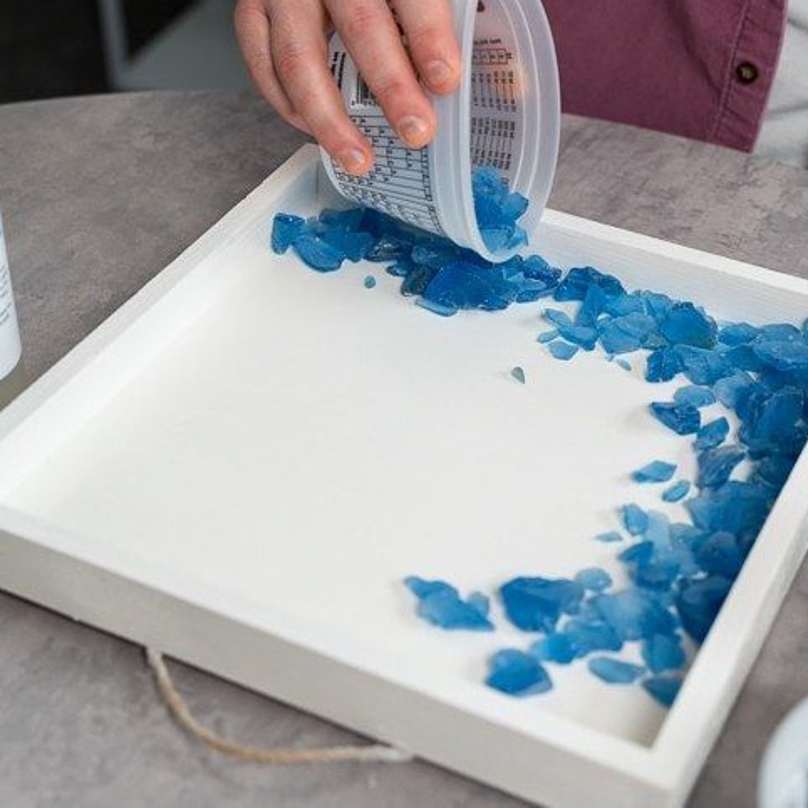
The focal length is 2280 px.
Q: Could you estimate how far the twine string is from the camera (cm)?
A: I'd say 79.4 cm.
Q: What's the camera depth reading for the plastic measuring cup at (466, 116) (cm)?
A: I'd estimate 90.9 cm.
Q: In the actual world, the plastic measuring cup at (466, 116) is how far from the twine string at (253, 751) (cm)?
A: Roughly 27.1 cm in a straight line.
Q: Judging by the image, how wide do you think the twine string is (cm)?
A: Close to 0.4 cm.
